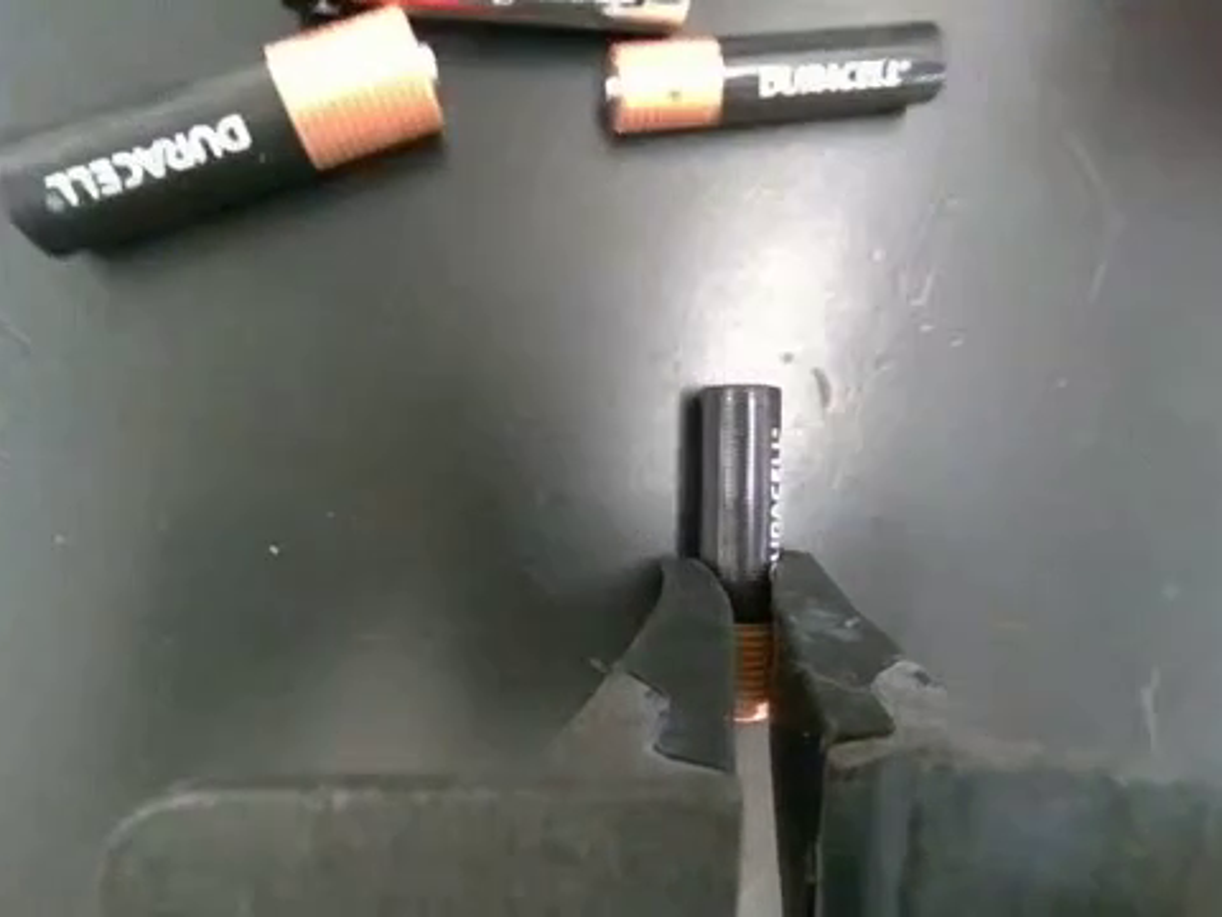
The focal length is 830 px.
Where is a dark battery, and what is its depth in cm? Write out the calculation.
Position in the image: (138, 169)
Endpoints: (10, 219), (431, 58)
Size in the image = sqrt((431 - 10)^2 + (219 - 58)^2) = 451 px
True size ≈ 4.8 cm
Depth = focal length * true size / size in the image = 830 * 4.8 / 451 = 8.8 cm
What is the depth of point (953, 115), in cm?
11.4
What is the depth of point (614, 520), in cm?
10.9
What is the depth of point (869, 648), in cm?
7.9
